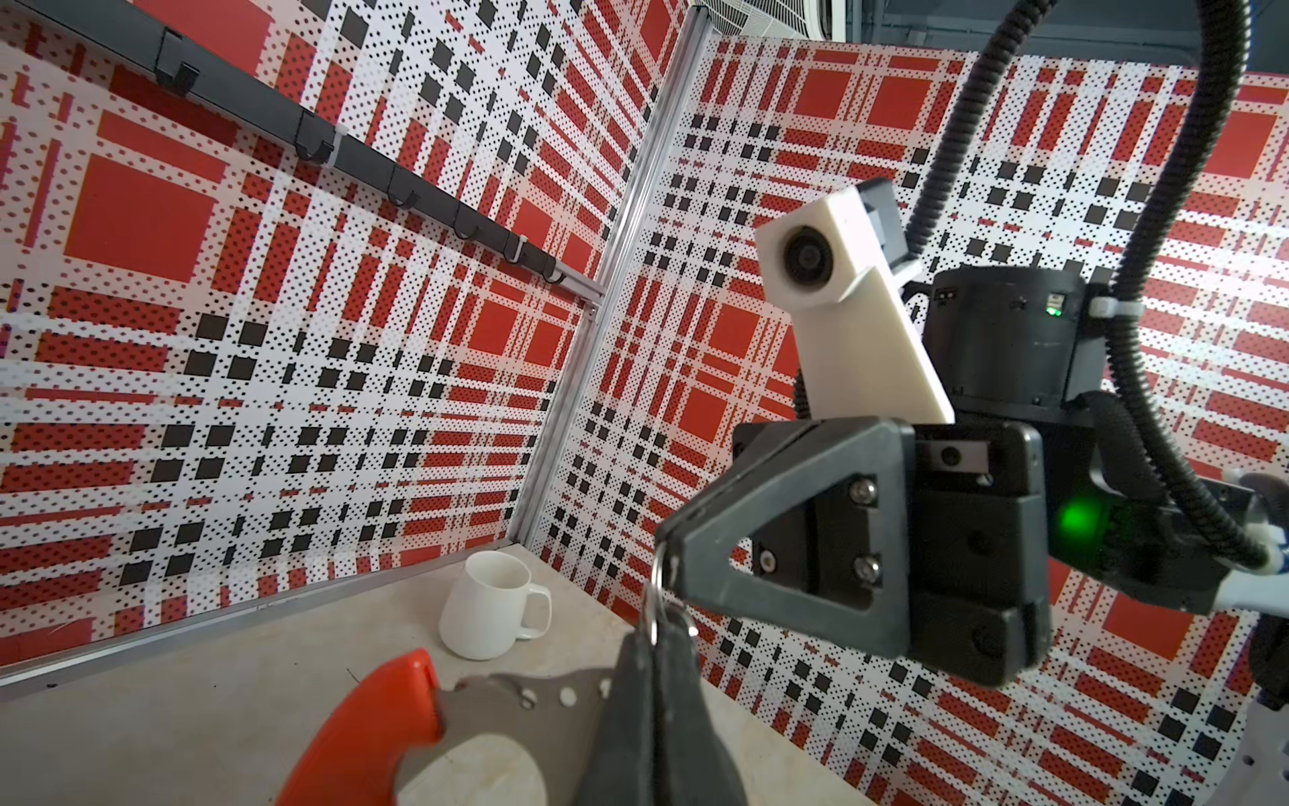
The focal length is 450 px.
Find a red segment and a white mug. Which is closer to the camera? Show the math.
Red segment: at (141, 219), depth ≈ 34.1 cm
White mug: at (481, 622), depth ≈ 52.1 cm
Depths: 34.1 < 52.1
Closer to the camera: red segment
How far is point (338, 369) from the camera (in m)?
0.51
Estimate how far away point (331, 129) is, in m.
0.38
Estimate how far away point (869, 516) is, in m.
0.13
